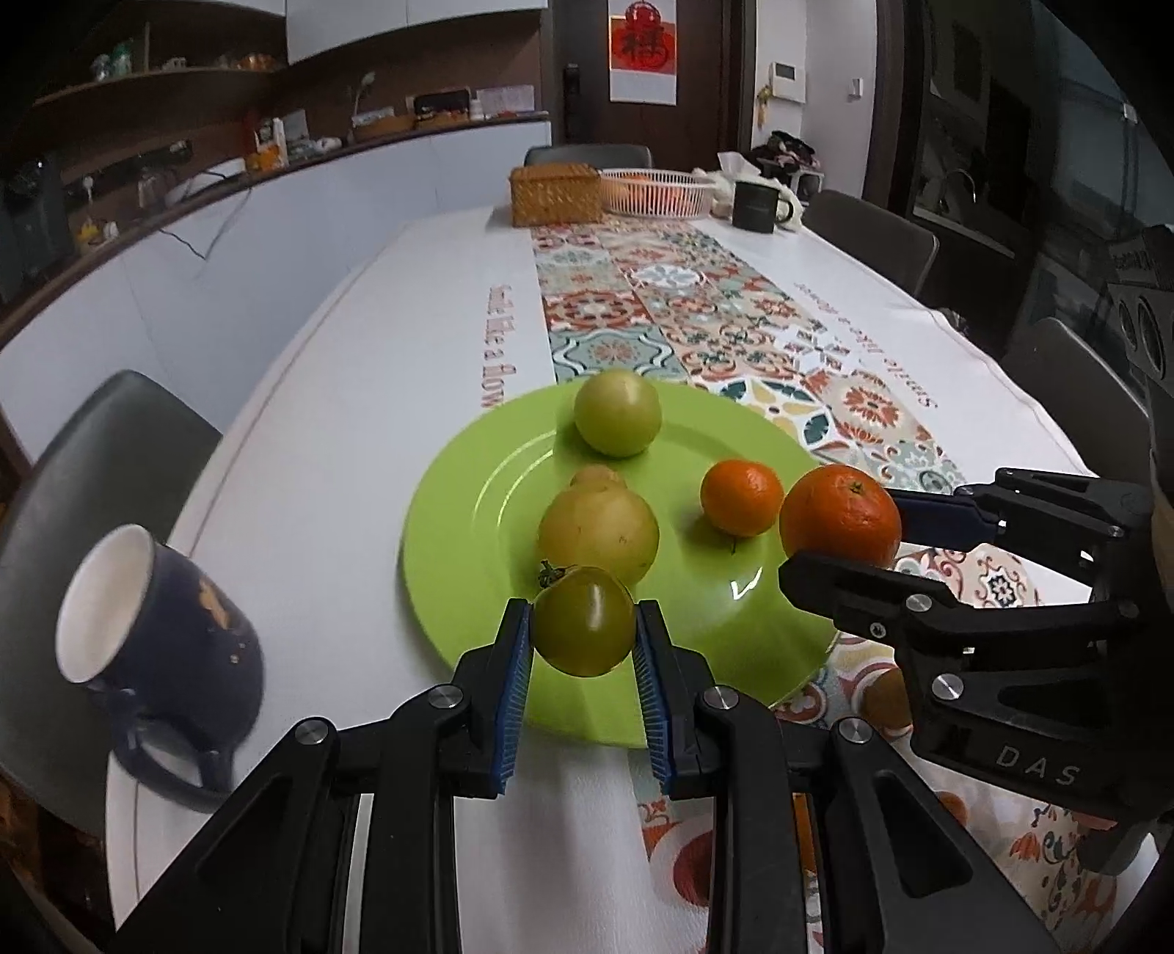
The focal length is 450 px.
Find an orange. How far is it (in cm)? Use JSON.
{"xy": [739, 492], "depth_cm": 19.4}
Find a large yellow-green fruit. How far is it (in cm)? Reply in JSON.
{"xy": [596, 525], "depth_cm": 16.8}
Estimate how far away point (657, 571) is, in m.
0.206
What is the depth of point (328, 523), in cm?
23.6
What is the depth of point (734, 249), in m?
0.596
